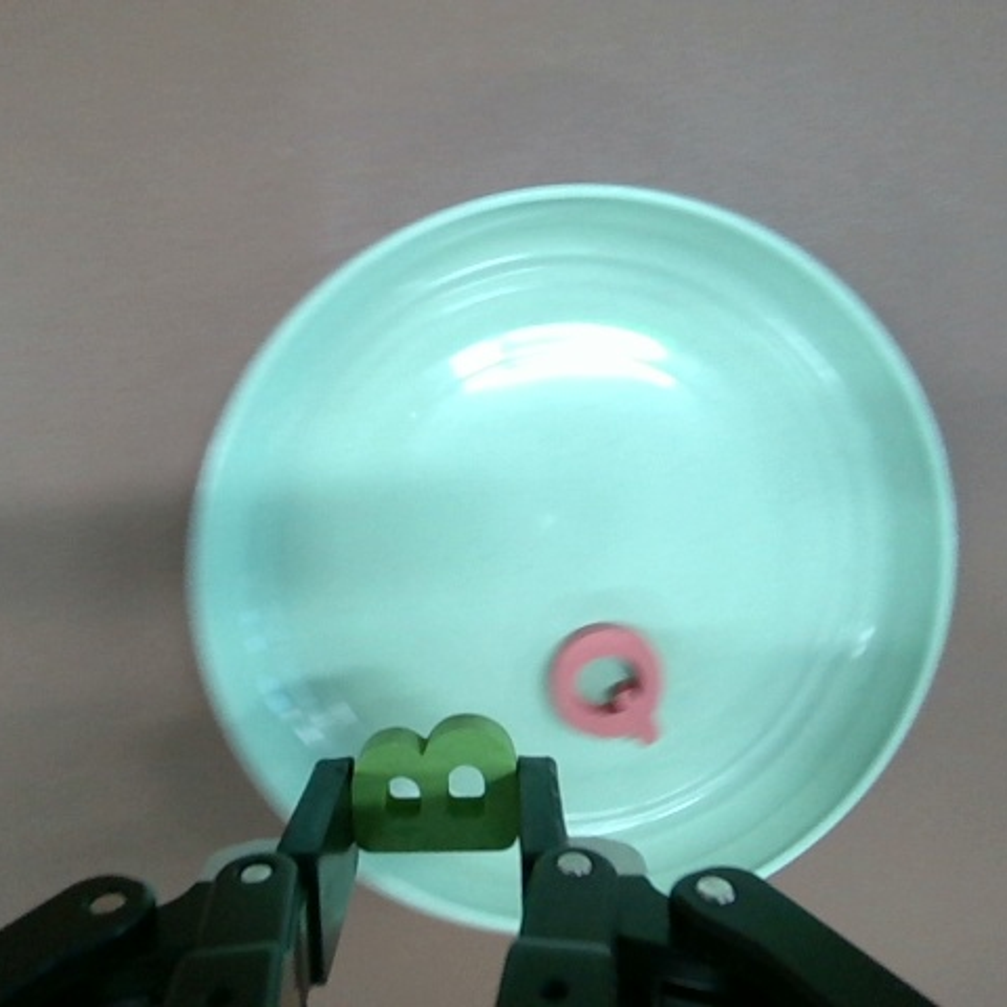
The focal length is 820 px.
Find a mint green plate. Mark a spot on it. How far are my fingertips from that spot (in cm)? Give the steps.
Where the fingertips would meet: at (433, 802), depth ≈ 16.4 cm
Mint green plate: at (569, 408), depth ≈ 22.4 cm
Forward = object depth - fingertip depth = 22.4 - 16.4 = 6.0 cm
Right of the fingertips ≈ 3.3 cm
Down from the fingertips ≈ -8.7 cm
Total distance = √(forward² + right² + down²) = √(6.0² + 3.3² + (-8.7)²) = 11.1 cm
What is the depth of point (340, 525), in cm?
22.4
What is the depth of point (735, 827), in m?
0.232
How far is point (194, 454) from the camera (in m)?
0.225
